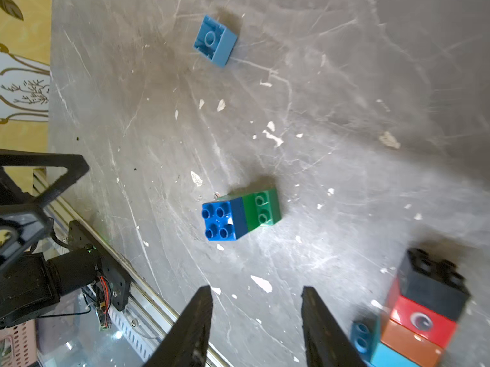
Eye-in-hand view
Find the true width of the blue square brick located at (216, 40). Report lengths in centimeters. 3.9 centimeters.
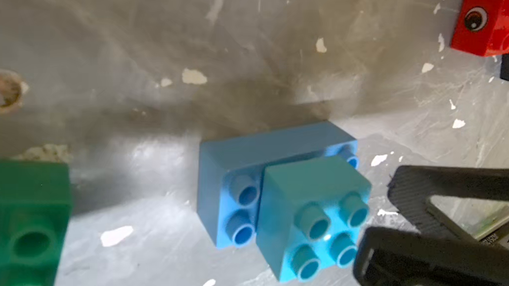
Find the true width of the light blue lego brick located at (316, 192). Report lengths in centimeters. 3.5 centimeters.
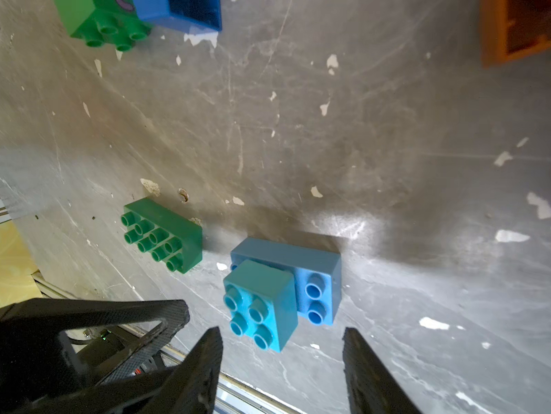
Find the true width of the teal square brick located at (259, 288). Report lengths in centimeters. 3.6 centimeters.
